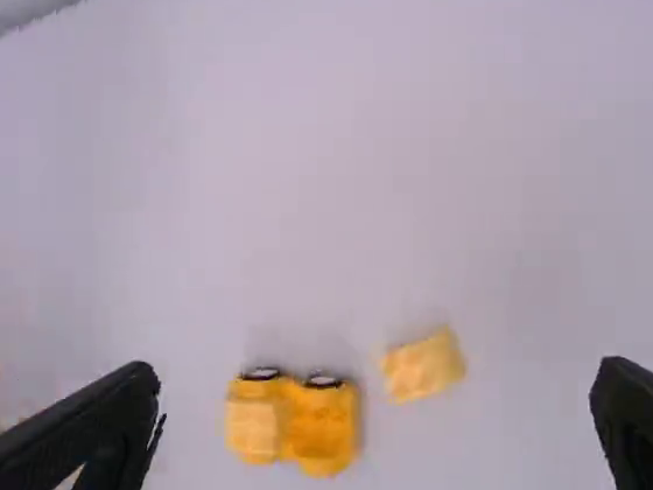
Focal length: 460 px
[request] open gripper how much for the block? Measure in mm. Answer in JSON.
[reply] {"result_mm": 36}
[request] If you measured the block with a tape, what would you get along its longest side? Measure in mm. Answer in JSON.
[reply] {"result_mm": 53}
